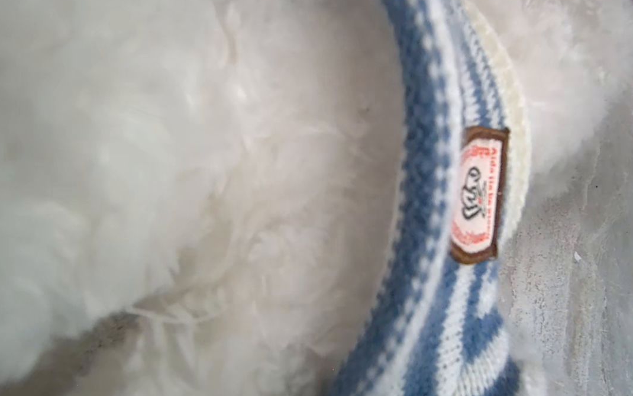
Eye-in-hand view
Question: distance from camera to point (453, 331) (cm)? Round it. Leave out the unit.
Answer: 9

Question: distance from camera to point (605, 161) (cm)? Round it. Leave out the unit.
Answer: 30

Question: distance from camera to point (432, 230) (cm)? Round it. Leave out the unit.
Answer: 7

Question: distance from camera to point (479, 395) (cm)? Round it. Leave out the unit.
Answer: 10

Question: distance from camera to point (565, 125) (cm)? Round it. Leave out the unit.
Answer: 13

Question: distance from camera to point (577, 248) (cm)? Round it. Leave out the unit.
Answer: 25

